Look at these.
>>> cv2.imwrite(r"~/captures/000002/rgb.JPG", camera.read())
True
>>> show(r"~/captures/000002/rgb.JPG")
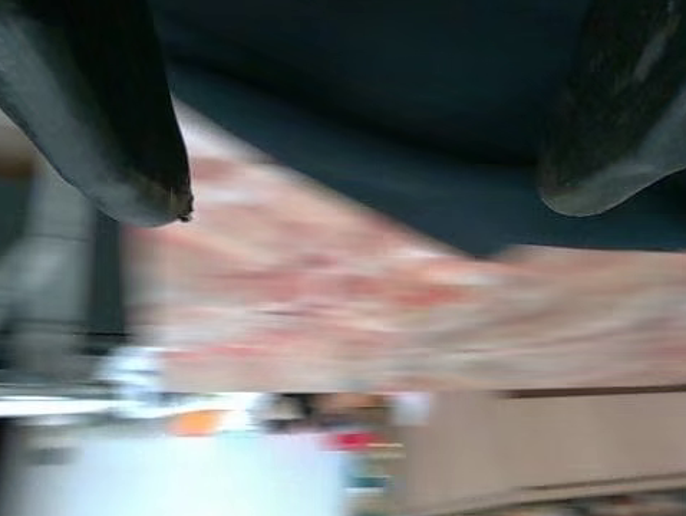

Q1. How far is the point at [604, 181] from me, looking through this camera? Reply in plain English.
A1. The depth is 80 millimetres.

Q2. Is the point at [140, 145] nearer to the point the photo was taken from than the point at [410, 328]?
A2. Yes

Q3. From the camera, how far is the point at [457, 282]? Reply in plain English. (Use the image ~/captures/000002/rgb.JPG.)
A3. I'd say 443 millimetres.

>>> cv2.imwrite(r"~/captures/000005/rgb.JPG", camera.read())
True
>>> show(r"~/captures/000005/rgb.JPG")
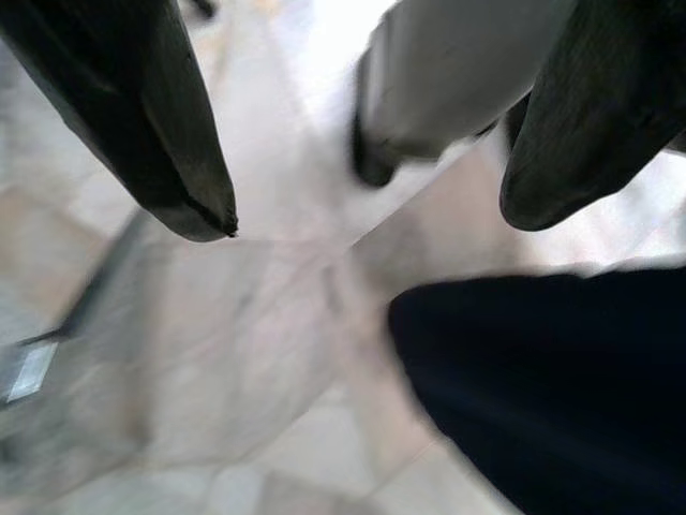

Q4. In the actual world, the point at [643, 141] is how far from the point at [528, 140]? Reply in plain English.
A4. Estimated: 25 millimetres.

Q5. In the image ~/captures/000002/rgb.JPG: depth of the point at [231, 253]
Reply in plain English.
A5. That's 369 millimetres.

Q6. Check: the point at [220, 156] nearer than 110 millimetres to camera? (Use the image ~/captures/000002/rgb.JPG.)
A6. No

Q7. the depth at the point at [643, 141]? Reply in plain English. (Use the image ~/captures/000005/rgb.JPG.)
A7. About 64 millimetres from the camera.

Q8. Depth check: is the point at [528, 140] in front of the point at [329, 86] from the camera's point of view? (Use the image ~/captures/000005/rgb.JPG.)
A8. Yes

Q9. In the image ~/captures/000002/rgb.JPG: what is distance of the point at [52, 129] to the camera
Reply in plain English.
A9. The camera is 63 millimetres from the point at [52, 129].

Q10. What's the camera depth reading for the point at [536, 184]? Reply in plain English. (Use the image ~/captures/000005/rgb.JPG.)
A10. Approximately 85 millimetres.

